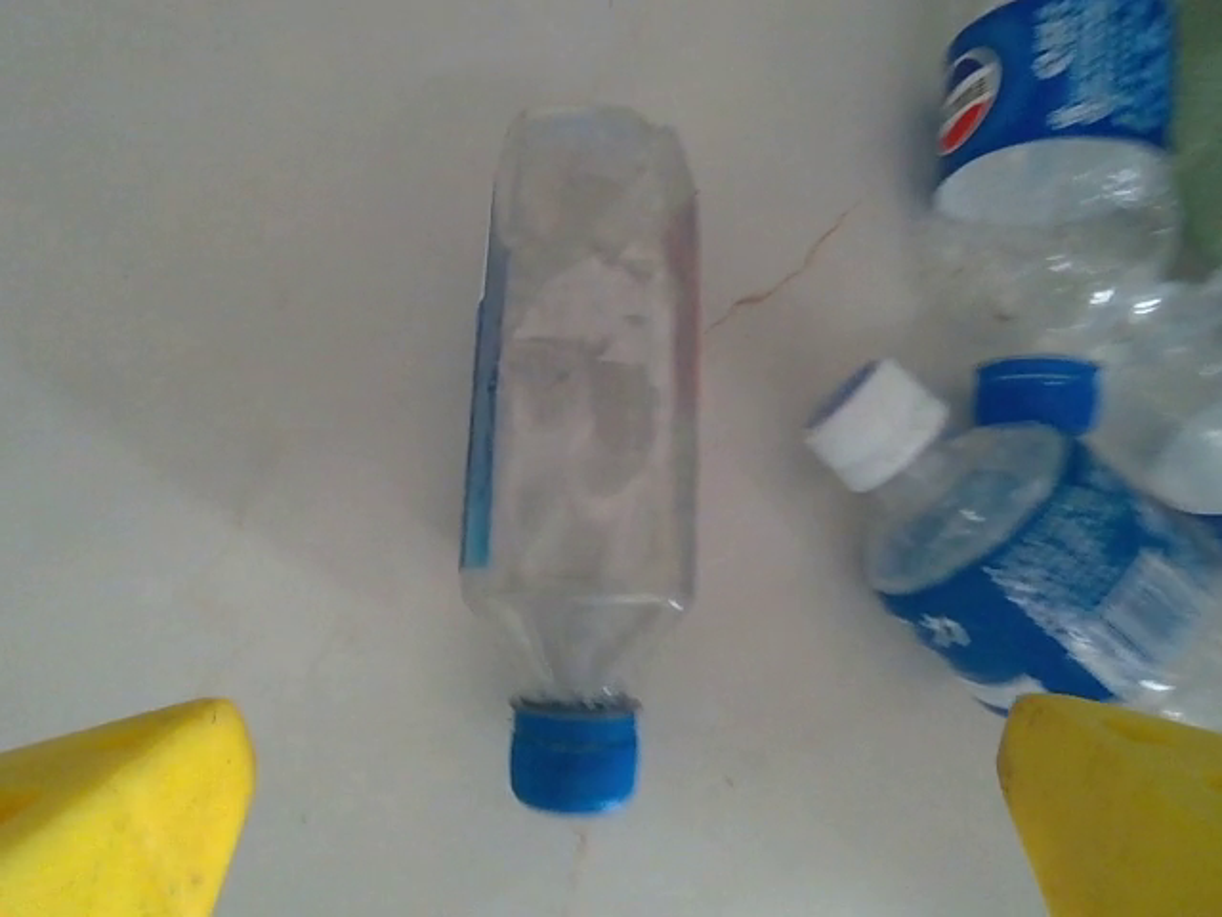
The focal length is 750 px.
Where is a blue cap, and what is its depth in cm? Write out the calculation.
Pixel: (575, 749)
Endpoints: (510, 758), (636, 758)
Size in the image = 636 − 510 = 126 px
Real size ≈ 2.9 cm
Distance from the camera = focal length × real size ÷ size in the image = 750 × 2.9 ÷ 126 = 17.3 cm
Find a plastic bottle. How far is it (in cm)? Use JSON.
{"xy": [1054, 220], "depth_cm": 20.0}
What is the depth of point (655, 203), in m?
0.17
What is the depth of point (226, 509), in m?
0.20
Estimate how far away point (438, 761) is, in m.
0.20
